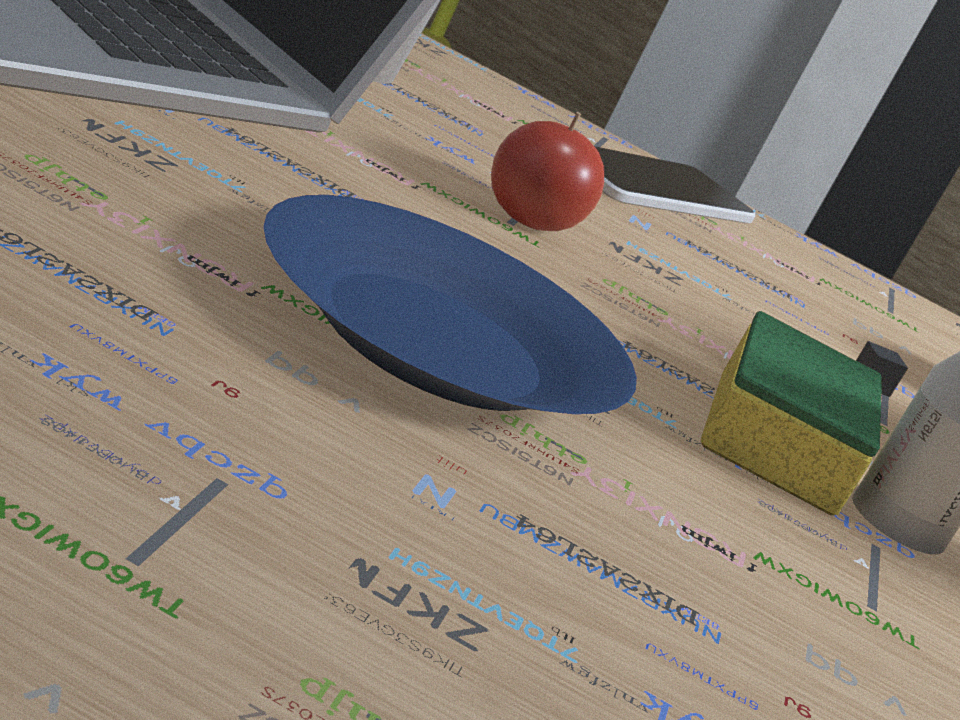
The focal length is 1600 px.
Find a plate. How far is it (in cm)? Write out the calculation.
Location: (448, 308)
Edge pixels: (265, 222), (626, 402)
Size in the image = sqrt((626 - 265)**2 + (402 - 222)**2) = 403 px
Real size ~ 16.3 cm
Depth = focal length * real size / size in the image = 1600 * 16.3 / 403 = 64.7 cm
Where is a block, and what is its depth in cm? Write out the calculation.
Location: (884, 365)
Edge pixels: (859, 354), (900, 380)
Size in the image = sqrt((900 - 859)**2 + (380 - 354)**2) = 49 px
Real size ~ 2.6 cm
Depth = focal length * real size / size in the image = 1600 * 2.6 / 49 = 84.9 cm
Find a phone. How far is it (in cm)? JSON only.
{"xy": [668, 187], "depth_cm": 104.1}
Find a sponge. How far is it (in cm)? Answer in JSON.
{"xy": [796, 414], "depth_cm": 68.5}
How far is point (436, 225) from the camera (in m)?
0.736
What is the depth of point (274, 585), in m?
0.466
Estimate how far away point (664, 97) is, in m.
3.327
